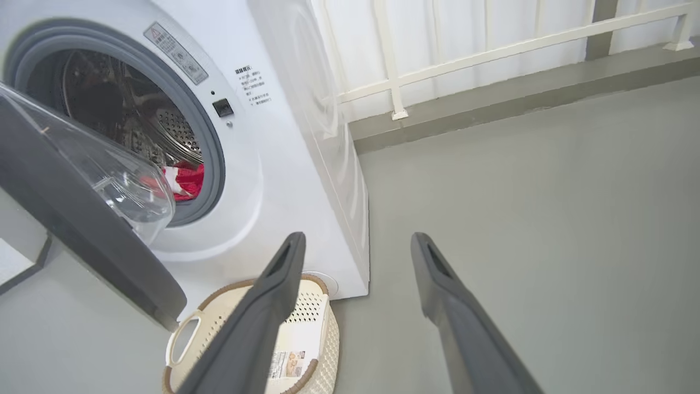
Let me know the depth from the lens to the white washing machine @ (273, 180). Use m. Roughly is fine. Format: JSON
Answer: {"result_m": 0.43}
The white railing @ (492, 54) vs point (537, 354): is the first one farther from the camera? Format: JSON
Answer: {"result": true}
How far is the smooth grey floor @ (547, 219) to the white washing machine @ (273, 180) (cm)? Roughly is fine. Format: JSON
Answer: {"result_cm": 67}
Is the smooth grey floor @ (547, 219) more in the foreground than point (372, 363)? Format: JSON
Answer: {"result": false}
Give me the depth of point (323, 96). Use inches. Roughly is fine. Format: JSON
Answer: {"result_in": 22}
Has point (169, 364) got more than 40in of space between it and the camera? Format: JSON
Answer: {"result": false}
